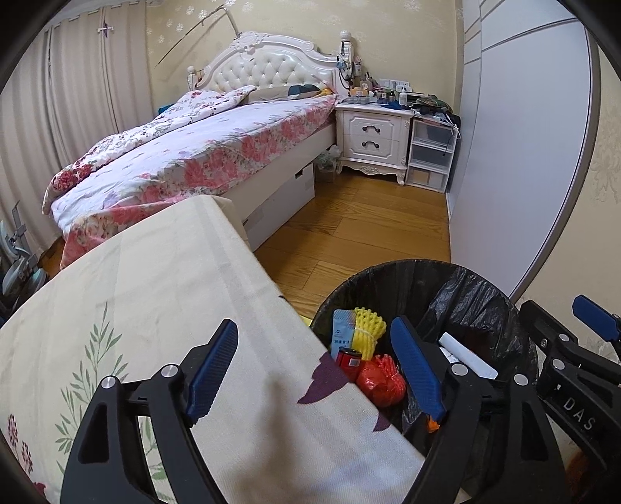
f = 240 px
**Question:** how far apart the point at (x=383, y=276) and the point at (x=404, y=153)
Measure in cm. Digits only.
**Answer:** 150

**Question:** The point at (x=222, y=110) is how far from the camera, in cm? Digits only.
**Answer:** 140

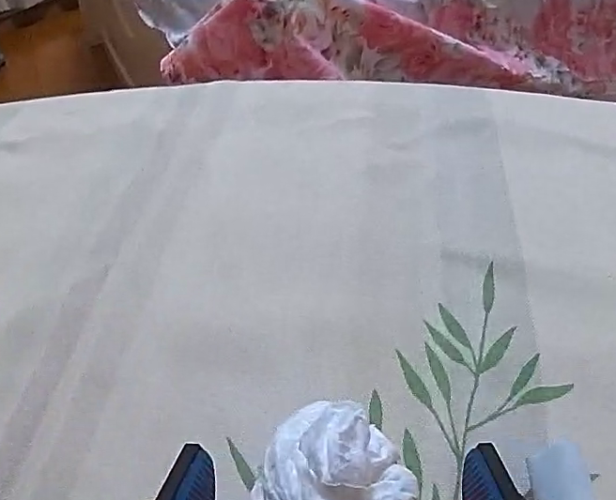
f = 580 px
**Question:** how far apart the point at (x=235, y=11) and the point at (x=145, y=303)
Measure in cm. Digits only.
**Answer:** 31

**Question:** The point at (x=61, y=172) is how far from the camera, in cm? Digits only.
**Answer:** 28

